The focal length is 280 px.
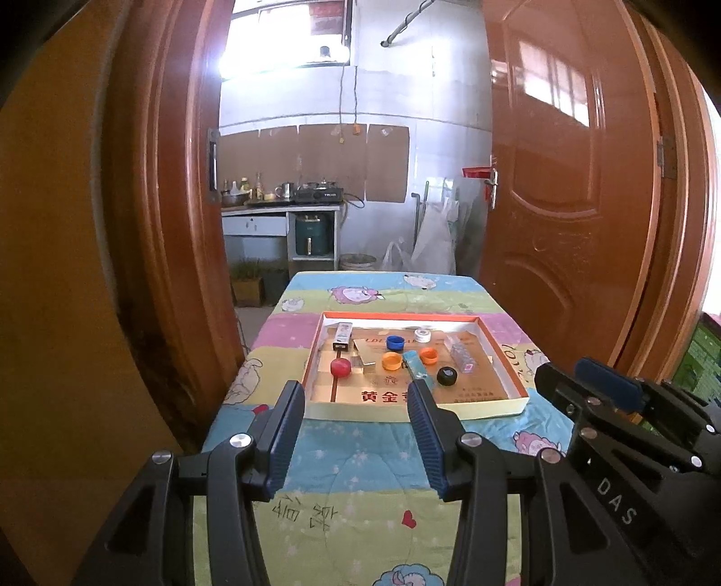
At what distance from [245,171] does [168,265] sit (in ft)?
7.372

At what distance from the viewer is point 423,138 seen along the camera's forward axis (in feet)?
6.188

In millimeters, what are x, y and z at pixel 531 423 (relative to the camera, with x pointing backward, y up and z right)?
(-302, -146, 235)

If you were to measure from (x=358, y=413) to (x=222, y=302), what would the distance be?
233 mm

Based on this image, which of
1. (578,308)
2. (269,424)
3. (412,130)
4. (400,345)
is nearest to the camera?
(269,424)

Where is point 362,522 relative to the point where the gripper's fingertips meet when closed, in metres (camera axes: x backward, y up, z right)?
(-0.074, -0.158, 0.004)

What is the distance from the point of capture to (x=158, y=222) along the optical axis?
209mm

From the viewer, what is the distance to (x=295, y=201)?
1673mm

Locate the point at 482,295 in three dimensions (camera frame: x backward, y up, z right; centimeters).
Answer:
(-69.4, 5.3, 33.6)

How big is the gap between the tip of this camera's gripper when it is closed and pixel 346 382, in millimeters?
258

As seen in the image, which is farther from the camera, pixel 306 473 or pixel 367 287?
pixel 367 287

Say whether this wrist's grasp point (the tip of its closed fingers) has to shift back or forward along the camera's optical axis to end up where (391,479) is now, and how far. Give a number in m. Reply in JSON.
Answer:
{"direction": "forward", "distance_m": 0.119}

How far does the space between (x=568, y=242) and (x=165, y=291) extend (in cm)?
91.4

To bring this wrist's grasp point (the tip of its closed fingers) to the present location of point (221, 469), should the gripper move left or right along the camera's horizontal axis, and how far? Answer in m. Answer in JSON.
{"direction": "left", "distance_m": 0.037}

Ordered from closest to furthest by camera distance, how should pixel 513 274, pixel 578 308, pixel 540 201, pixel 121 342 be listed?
pixel 121 342, pixel 578 308, pixel 540 201, pixel 513 274

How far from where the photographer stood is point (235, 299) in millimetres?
1976

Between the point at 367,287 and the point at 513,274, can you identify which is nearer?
the point at 367,287

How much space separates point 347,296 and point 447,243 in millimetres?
1119

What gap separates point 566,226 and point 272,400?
0.858 meters

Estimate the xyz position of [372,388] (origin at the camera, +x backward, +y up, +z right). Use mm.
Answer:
(-372, -101, 20)

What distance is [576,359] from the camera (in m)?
0.592

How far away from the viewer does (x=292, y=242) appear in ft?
6.101

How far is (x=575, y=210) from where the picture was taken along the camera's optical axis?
559mm

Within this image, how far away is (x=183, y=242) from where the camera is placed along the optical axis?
10.02 inches

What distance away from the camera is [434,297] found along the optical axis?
66.0 centimetres

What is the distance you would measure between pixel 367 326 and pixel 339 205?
53.95 inches

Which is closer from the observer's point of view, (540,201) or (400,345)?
(400,345)
